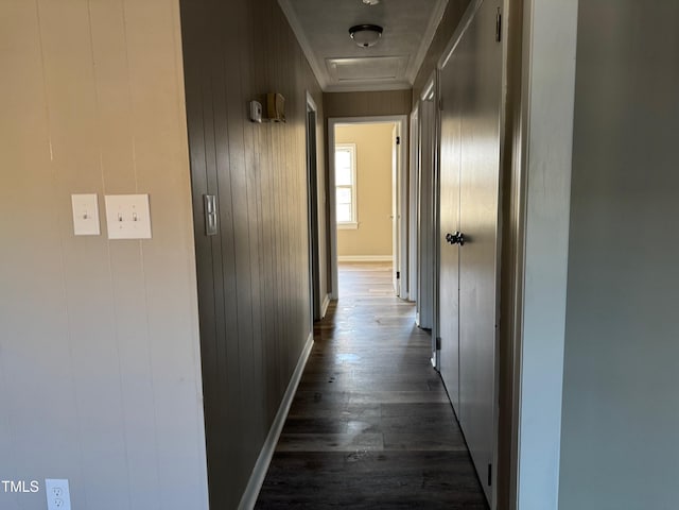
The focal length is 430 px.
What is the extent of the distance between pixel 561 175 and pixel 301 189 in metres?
2.24

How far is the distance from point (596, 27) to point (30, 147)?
64.4 inches

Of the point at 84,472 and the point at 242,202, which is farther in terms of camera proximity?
the point at 242,202

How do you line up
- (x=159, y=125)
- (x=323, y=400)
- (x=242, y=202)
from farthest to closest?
(x=323, y=400), (x=242, y=202), (x=159, y=125)

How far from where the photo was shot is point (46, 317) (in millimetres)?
1298

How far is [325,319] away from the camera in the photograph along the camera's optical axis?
172 inches

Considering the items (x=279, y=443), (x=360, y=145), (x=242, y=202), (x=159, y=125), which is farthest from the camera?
(x=360, y=145)

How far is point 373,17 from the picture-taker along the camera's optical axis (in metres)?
2.89

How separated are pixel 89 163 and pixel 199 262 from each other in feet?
1.36

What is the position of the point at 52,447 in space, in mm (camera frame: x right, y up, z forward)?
(-902, -605, 1351)

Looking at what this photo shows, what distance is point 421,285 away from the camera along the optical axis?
388 centimetres

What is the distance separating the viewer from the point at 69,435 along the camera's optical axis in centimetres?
134

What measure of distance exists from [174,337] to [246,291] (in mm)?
497

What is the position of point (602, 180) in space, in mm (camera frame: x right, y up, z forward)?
(764, 218, 1250)

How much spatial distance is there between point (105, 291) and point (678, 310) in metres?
1.70

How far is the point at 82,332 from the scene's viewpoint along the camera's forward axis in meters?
1.29

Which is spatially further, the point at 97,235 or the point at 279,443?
the point at 279,443

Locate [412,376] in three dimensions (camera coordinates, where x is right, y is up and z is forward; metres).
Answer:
(0.50, -0.83, 2.93)

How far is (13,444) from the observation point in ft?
4.47

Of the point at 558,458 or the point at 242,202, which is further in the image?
the point at 242,202

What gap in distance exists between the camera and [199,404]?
128 centimetres

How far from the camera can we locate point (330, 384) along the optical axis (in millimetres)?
2846

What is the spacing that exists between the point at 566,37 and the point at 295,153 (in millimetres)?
2049
